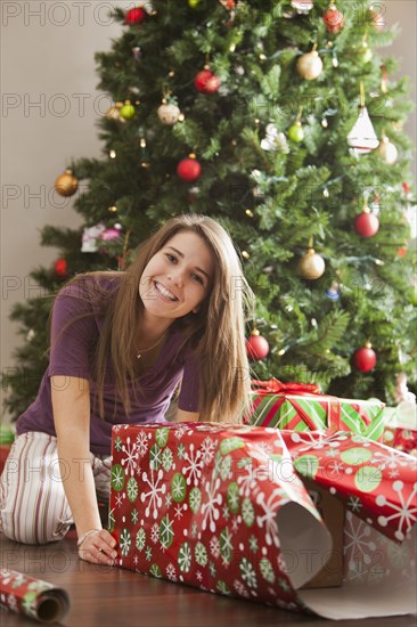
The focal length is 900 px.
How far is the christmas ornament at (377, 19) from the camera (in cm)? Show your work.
Edges: (371, 3), (380, 31)
Actual span ≈ 9.0 cm
Span in the image = √((380 − 371)² + (31 − 3)²) = 29 px
Distance = focal length × actual span / span in the image = 900 × 9.0 / 29 = 279.3 cm
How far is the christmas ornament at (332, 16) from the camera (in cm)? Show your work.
Edges: (333, 0), (333, 33)
Actual span ≈ 10.0 cm
Span in the image = 33 − 0 = 33 px
Distance = focal length × actual span / span in the image = 900 × 10.0 / 33 = 272.7 cm
